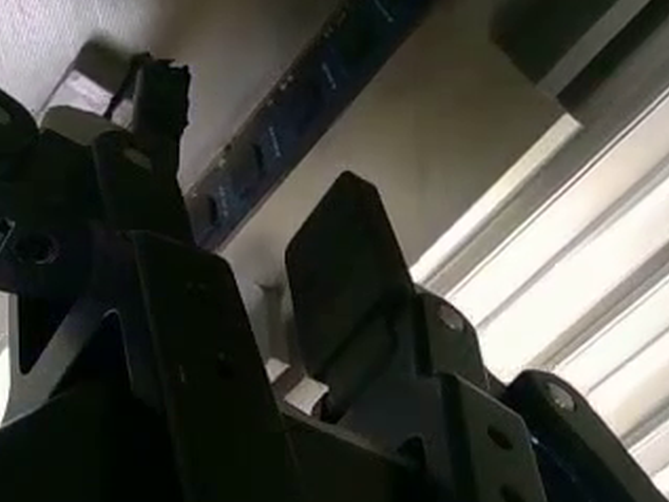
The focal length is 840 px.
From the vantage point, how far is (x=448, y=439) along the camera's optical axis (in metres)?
0.093

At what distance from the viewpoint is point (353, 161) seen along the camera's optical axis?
0.586ft

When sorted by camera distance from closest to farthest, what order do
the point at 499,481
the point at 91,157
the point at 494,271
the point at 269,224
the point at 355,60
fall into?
the point at 499,481, the point at 91,157, the point at 355,60, the point at 269,224, the point at 494,271

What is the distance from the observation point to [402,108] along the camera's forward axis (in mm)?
174

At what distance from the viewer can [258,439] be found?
0.076m

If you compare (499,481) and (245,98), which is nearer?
(499,481)

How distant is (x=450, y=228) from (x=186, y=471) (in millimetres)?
141

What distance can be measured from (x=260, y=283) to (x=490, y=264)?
0.057m

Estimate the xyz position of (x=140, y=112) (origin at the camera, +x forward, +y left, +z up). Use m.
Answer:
(0.127, 0.030, 0.022)

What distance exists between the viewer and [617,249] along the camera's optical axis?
21.1 cm

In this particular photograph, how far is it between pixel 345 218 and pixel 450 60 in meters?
0.048

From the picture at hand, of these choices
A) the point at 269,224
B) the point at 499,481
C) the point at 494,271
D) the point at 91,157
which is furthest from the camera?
the point at 494,271

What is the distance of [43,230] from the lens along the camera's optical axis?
0.100 m

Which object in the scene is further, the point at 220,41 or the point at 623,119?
the point at 623,119

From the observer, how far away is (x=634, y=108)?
0.190 m

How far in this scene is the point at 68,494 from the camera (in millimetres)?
68

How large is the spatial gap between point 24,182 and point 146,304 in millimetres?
32

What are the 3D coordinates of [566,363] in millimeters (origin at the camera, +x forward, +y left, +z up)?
(230, -59, -29)

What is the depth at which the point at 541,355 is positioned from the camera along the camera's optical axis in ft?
0.746

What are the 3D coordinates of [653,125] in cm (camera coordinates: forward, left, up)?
(19.3, -6.9, 2.8)

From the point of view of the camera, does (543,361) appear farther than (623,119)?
Yes

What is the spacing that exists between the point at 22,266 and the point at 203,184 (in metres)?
0.076
